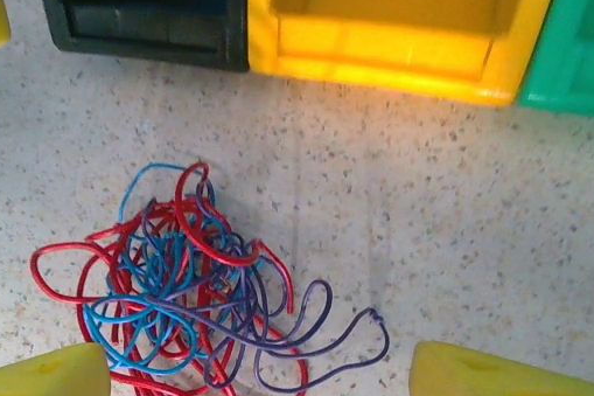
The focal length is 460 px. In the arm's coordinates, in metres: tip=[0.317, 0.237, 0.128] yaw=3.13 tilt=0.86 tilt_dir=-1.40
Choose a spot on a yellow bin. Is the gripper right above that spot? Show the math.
Yellow bin: at (390, 5)
Spot straight below the gripper: (312, 373)
Gap right in the picture ≈ 0.054 m
Gap up in the picture ≈ 0.186 m
Picture right, in the arm's axes = (cos(yaw), sin(yaw)) = (cos(3.13), sin(3.13)) = (-1.000, 0.012)
Picture up, in the arm's axes = (-sin(yaw), cos(yaw)) = (-0.012, -1.000)
Move = gap right · picture right + gap up · picture up = 0.054 · (-1.000, 0.012) + 0.186 · (-0.012, -1.000) = (-0.056, -0.185) m
New position = tip + move = (0.317, 0.237) + (-0.056, -0.185) = (0.261, 0.052) m
Length of the move = √((-0.056)² + (-0.185)²) = 0.193 m
Lined up (within 0.02 m)? 0.193 ≥ 0.02, so no
